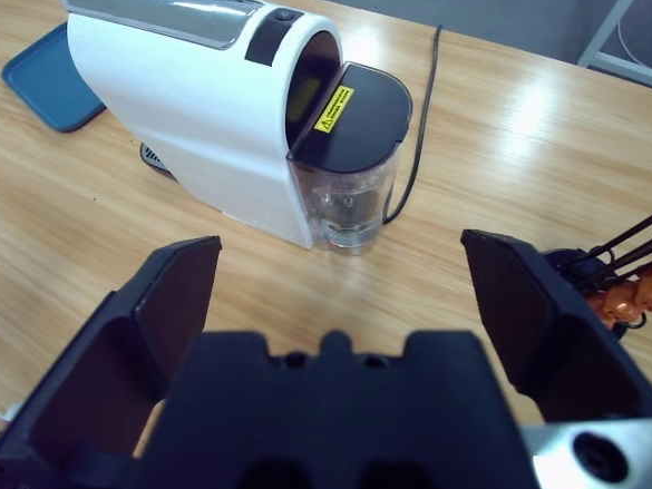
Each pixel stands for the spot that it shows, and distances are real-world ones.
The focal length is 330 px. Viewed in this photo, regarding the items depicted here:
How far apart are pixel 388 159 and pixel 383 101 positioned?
0.167ft

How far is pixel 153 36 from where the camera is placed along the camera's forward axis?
0.753 ft

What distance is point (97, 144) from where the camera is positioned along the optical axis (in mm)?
487

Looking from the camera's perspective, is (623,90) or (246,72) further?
(623,90)

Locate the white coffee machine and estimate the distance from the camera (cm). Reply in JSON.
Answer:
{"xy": [193, 95], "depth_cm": 23.6}

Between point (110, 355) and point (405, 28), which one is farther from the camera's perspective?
point (405, 28)

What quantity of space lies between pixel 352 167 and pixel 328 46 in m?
0.096

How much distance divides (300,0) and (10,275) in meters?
0.600

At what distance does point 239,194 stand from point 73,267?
24.8 centimetres

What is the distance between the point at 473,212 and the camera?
0.397 metres

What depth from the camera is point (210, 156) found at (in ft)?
0.943

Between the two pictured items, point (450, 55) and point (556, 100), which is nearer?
point (556, 100)

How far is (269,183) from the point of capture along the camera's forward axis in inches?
10.92

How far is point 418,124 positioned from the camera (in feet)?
1.495

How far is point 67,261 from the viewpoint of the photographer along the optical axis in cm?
41.4

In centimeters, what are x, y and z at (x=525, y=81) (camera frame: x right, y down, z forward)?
(28.6, -23.4, 47.2)

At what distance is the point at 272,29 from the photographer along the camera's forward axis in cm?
21.0

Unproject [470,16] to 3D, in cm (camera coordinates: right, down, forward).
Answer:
(74.3, -117.3, 169.8)
